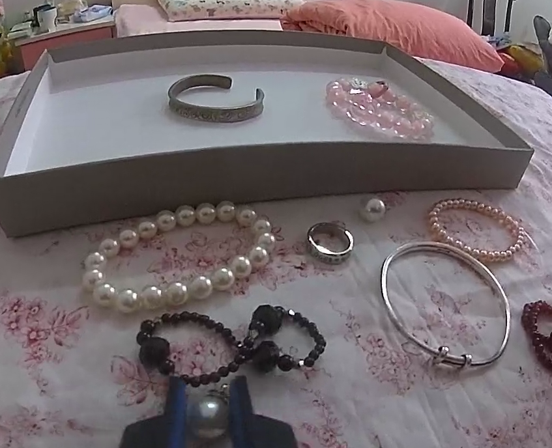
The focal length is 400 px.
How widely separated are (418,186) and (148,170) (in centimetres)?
15.0

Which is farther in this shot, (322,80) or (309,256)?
(322,80)

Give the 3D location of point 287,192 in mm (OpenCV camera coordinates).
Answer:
(6, -16, 197)

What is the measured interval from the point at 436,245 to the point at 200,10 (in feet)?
5.651

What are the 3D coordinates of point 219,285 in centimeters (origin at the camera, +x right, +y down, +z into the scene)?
(-2.2, 2.4, 15.2)

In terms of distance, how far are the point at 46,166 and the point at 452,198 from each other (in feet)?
0.793

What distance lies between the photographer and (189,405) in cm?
11.6

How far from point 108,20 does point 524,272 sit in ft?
6.288

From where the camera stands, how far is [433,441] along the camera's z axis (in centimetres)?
11.8

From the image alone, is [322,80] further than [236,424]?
Yes

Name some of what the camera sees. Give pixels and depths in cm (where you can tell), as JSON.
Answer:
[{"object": "black bead bracelet", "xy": [228, 342]}, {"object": "silver cuff", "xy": [216, 99]}, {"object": "grey tray", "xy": [255, 183], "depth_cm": 18.6}, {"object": "ring", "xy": [329, 245]}, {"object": "large pearl pendant", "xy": [207, 417], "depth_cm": 10.9}, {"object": "pink bead bracelet", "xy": [382, 109]}]

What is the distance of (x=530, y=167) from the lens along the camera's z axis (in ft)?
0.973

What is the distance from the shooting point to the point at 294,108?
28.5cm

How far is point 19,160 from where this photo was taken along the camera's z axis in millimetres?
190

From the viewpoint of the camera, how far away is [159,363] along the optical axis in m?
0.122

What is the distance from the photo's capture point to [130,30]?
1.470 m

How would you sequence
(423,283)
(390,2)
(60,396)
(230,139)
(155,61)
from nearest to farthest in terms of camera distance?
1. (60,396)
2. (423,283)
3. (230,139)
4. (155,61)
5. (390,2)

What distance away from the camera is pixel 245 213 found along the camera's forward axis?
0.183 meters
